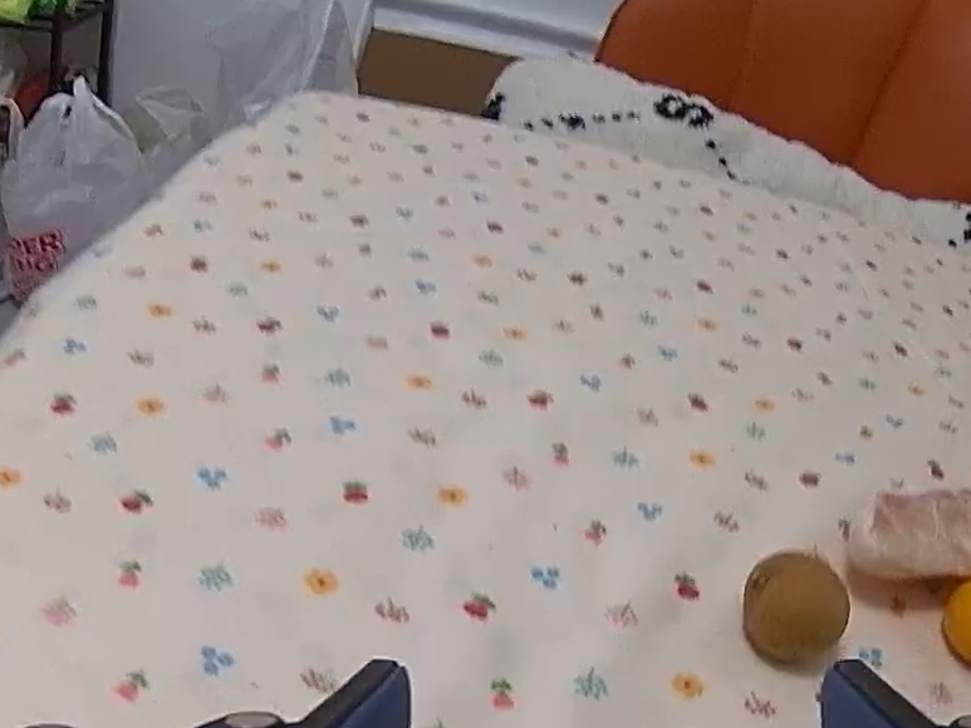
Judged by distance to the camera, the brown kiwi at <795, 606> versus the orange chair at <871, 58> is closer.
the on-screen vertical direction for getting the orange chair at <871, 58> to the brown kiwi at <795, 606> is down
